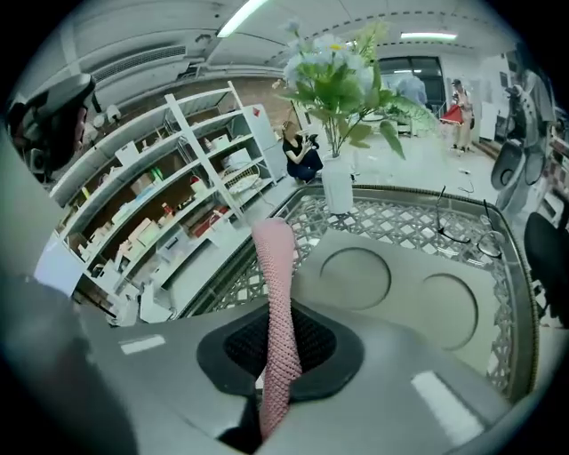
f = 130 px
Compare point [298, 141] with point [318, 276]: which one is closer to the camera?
point [318, 276]
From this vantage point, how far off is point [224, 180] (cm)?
~184.5 centimeters
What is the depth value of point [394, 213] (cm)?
~24.5 centimeters
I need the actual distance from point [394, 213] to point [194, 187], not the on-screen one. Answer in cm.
~205.7 centimeters
